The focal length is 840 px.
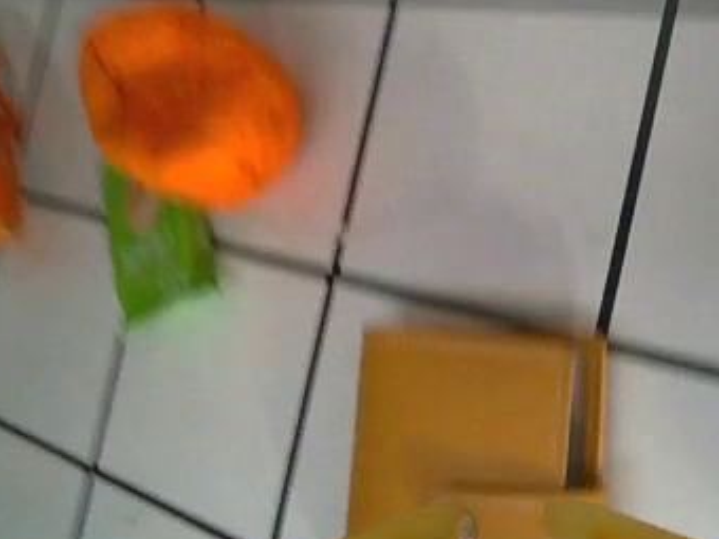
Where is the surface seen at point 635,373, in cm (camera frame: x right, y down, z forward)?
(7.6, 2.9, 22.4)

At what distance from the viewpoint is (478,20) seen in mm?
267

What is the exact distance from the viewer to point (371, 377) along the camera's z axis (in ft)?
0.831

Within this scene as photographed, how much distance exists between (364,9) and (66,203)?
170 mm

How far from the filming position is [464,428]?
0.230m

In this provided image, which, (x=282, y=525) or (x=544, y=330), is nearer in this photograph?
(x=544, y=330)

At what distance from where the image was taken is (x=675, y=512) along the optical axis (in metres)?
0.214

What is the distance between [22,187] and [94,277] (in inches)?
2.81

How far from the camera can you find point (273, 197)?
313mm

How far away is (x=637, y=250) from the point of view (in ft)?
0.746

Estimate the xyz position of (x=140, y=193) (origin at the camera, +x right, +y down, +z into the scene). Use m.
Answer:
(-0.082, -0.029, 0.333)

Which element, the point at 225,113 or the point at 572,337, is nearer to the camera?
the point at 572,337

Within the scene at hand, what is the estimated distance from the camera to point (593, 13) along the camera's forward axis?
0.243 m

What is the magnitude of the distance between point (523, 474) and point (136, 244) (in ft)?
0.595

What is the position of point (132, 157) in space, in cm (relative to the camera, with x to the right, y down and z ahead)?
(-6.9, -3.5, 26.9)

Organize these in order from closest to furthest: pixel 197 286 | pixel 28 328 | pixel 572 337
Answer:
pixel 572 337 → pixel 197 286 → pixel 28 328

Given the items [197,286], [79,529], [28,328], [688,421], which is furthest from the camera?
[28,328]

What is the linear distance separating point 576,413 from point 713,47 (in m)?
0.108

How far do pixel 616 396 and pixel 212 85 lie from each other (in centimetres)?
15.6

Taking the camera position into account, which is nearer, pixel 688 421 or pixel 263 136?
pixel 688 421

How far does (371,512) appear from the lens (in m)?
0.247

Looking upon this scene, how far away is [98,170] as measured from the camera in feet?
1.235

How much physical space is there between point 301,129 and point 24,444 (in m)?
0.192
